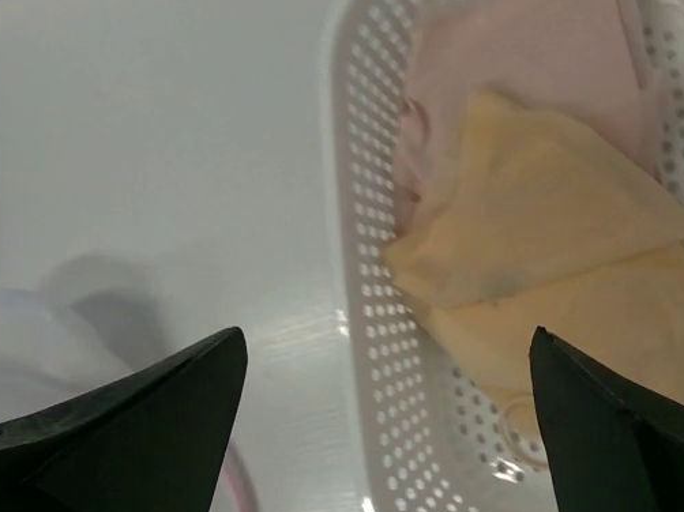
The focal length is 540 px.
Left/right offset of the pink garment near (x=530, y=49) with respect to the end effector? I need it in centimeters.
Around 7.5 centimeters to the right.
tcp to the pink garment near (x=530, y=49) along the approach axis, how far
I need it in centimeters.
About 21.1 centimeters, forward only.
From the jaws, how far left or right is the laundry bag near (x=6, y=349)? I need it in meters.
Roughly 0.292 meters to the left.
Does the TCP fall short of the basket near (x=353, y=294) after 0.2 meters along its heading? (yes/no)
no
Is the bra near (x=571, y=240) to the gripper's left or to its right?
I'd say right.
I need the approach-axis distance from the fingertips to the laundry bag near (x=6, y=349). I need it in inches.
Close to 5.0 inches.
